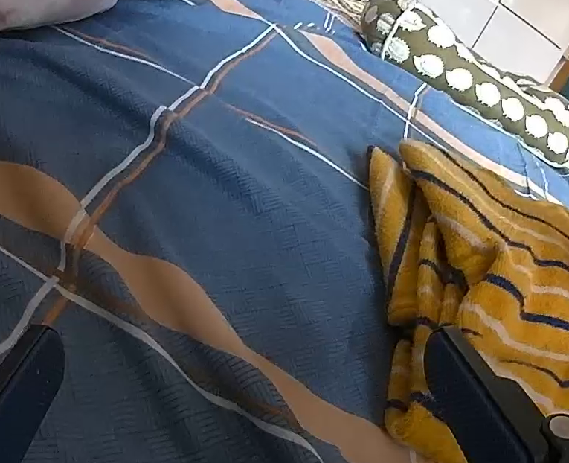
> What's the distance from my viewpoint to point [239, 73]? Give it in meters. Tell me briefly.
From the viewpoint of this photo, point [239, 73] is 0.364 m away.
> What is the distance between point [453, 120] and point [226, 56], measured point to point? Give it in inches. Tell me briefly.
Straight-line distance, point [453, 120] to point [226, 56]: 13.0 in.
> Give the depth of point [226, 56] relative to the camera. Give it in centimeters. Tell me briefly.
The camera sees point [226, 56] at a depth of 37.6 cm.
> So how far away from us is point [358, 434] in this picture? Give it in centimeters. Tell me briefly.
Point [358, 434] has a depth from the camera of 17.0 cm.
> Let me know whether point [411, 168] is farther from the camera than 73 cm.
No
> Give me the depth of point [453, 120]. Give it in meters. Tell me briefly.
The z-distance from the camera to point [453, 120] is 0.562 m.
